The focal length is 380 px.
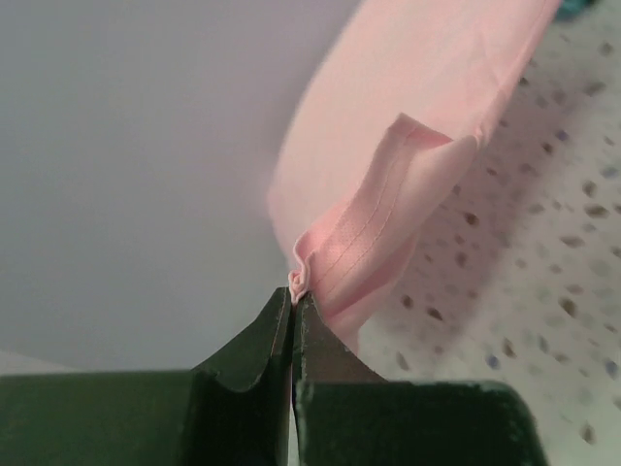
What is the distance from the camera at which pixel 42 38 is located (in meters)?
0.427

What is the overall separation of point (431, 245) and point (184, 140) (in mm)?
385

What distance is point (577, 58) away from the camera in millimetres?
498

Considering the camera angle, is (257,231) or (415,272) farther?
(257,231)

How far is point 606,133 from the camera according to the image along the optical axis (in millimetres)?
431

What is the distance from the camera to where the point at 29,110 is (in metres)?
0.444

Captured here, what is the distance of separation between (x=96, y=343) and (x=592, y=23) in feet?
2.788

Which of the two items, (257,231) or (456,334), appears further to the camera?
(257,231)

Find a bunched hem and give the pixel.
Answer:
(335,257)

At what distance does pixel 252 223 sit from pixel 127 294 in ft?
0.739

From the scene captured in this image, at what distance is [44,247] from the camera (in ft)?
1.641

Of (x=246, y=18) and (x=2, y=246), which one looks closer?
(x=2, y=246)

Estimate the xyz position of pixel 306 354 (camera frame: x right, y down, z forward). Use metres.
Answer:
(-0.002, 0.027, 0.084)

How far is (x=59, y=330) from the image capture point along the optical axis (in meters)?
0.546

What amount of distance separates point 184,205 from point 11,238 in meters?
0.220

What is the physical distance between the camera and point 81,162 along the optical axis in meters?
0.492

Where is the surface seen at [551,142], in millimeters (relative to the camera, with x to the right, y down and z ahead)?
(296, -118, 472)

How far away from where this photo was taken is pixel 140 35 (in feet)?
1.573
